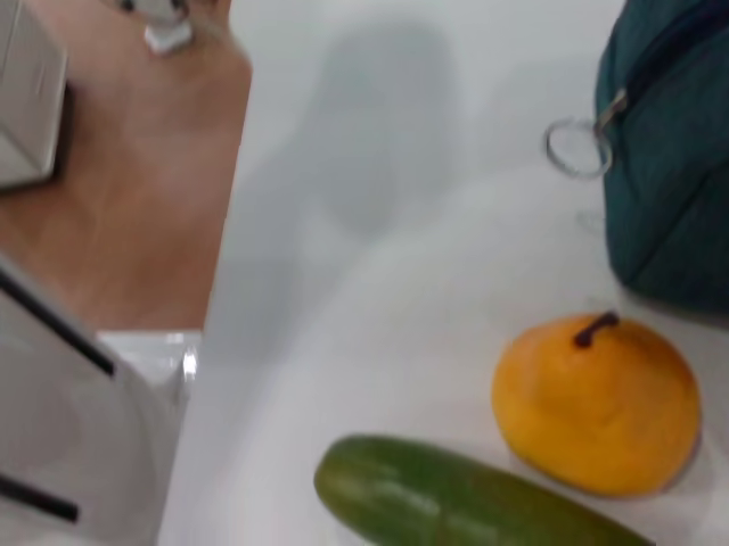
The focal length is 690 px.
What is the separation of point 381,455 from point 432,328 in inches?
3.15

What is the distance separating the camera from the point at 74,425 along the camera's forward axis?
794mm

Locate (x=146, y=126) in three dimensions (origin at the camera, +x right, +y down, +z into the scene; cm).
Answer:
(-47.6, -31.5, 146.2)

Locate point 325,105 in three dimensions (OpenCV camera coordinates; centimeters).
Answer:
(-2.7, -9.7, 39.2)

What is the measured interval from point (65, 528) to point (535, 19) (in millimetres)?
671

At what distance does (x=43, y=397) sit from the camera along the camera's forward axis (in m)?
0.76

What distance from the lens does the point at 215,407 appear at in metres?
0.34

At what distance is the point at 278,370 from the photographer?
0.34 metres

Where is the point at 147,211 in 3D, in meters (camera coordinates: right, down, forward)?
(-0.440, -0.128, 1.356)

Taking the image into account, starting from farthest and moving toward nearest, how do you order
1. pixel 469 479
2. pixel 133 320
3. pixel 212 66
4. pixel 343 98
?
pixel 212 66, pixel 133 320, pixel 343 98, pixel 469 479

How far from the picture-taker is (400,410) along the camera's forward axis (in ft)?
1.05

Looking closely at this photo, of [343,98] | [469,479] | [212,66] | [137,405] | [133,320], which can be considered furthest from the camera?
[212,66]

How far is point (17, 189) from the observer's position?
1419mm

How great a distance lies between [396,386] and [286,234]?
10.3cm

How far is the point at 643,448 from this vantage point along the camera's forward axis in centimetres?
25.3

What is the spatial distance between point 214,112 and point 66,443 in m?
0.87

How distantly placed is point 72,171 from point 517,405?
136.3 centimetres

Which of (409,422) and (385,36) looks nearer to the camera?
(409,422)

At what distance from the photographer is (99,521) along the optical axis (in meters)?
0.78

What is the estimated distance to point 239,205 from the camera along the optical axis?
37.5 cm

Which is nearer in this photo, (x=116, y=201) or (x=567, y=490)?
(x=567, y=490)

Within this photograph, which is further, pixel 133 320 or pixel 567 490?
pixel 133 320

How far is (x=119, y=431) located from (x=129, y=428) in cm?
2.1
